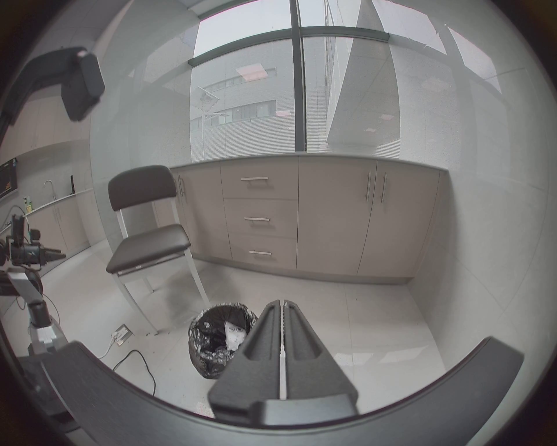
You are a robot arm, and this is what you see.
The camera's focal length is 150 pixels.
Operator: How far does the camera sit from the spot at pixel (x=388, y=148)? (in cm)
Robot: 91.0
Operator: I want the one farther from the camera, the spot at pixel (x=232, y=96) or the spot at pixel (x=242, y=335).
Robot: spot at pixel (x=232, y=96)
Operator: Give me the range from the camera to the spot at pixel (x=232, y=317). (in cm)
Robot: 51.9
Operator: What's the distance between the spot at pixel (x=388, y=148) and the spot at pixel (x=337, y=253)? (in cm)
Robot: 89.2
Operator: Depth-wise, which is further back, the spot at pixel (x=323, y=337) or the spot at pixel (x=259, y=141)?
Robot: spot at pixel (x=259, y=141)
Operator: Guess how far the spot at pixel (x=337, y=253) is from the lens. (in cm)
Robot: 81.1
